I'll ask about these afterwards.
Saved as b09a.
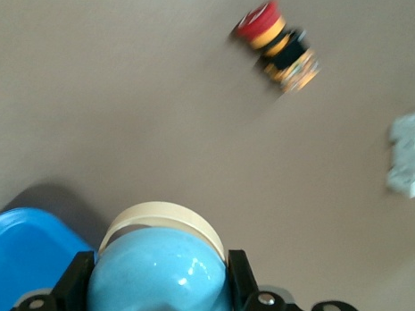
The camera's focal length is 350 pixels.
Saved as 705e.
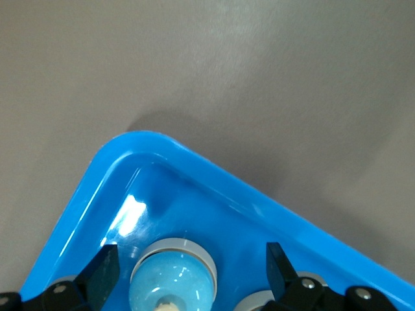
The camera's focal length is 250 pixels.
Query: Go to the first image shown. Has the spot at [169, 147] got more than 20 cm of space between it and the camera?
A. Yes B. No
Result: A.
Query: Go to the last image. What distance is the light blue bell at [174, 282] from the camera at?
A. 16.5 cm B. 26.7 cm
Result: A.
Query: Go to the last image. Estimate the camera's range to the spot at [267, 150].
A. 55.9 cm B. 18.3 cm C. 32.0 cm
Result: B.
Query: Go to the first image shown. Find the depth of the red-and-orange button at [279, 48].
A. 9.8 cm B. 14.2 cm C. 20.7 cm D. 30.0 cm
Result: D.
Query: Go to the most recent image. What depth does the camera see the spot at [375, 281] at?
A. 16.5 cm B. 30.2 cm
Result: A.
